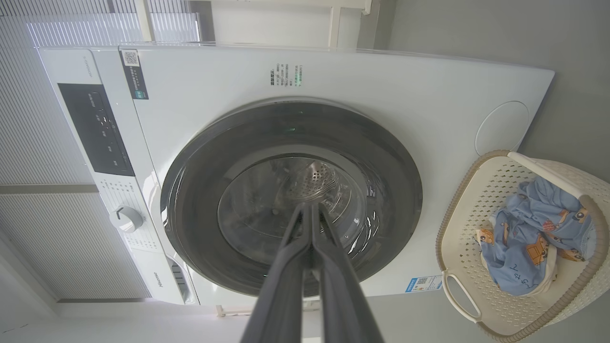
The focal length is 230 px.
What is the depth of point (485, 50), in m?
0.551
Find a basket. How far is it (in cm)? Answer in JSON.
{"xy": [511, 316], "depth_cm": 40.8}
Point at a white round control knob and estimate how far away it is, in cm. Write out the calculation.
Position in the image: (126, 218)
Edge pixels: (117, 208), (135, 229)
Span in pixels = √((135 − 117)² + (229 − 208)²) = 28 px
True span ≈ 5.3 cm
Distance = focal length × true span / span in pixels = 230 × 5.3 / 28 = 43.5 cm
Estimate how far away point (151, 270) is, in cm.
56.1
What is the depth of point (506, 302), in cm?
43.6
